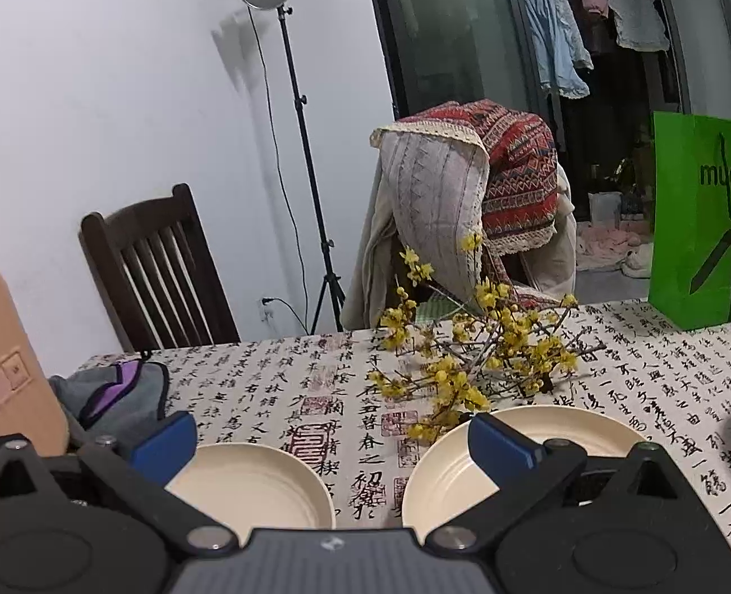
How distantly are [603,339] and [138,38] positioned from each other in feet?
3.991

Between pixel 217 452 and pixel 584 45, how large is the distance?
9.951 ft

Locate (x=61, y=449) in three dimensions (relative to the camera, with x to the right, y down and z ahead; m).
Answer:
(-0.333, 0.166, 0.349)

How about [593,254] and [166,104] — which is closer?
[166,104]

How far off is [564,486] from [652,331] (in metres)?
0.518

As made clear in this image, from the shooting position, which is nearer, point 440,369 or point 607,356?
point 440,369

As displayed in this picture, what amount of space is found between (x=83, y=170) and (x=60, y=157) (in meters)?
0.069

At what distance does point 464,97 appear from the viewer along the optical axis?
5.896 ft

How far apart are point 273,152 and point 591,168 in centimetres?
291.5

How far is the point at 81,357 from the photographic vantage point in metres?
0.614

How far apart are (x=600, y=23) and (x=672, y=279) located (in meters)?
2.819

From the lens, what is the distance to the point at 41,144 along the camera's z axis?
0.534m

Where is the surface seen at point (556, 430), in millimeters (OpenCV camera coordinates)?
(168, 113, 322)

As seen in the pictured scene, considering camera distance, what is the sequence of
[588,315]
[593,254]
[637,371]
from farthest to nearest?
[593,254], [588,315], [637,371]

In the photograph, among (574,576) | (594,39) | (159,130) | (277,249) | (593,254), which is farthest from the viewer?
(593,254)

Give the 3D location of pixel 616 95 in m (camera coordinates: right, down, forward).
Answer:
(2.315, -1.851, 2.971)

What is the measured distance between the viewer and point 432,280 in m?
1.113

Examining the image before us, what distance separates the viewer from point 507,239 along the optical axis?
3.276 ft

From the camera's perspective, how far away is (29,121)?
500 millimetres

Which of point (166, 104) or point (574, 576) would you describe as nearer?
point (574, 576)

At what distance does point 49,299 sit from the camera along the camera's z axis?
55.3cm

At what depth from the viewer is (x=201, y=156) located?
1211mm

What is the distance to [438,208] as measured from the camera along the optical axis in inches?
36.04
